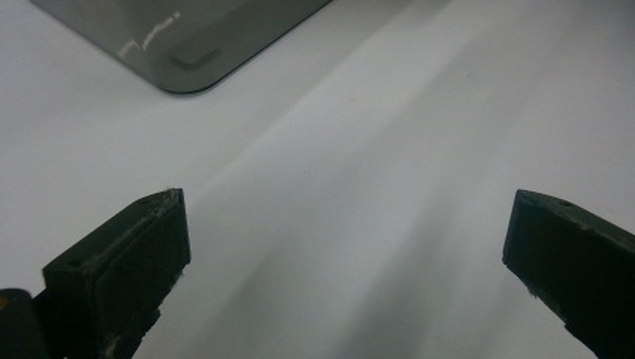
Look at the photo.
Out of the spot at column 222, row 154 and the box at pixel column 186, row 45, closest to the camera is the spot at column 222, row 154.
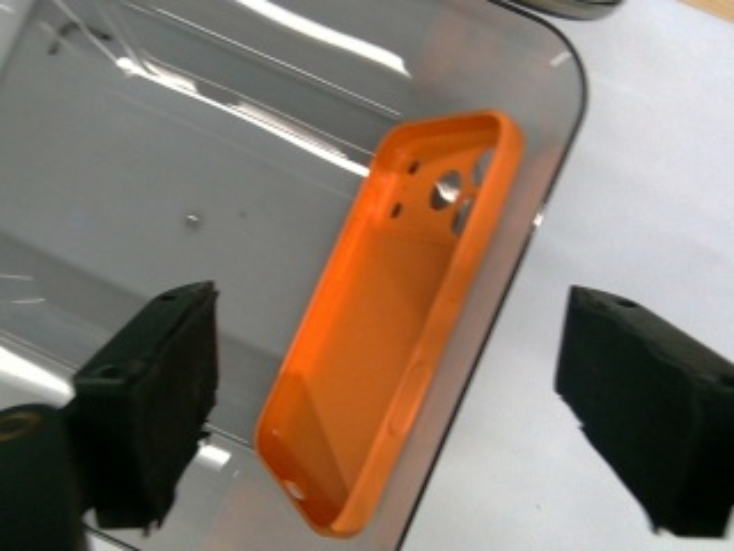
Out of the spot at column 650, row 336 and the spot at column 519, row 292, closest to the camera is the spot at column 650, row 336.
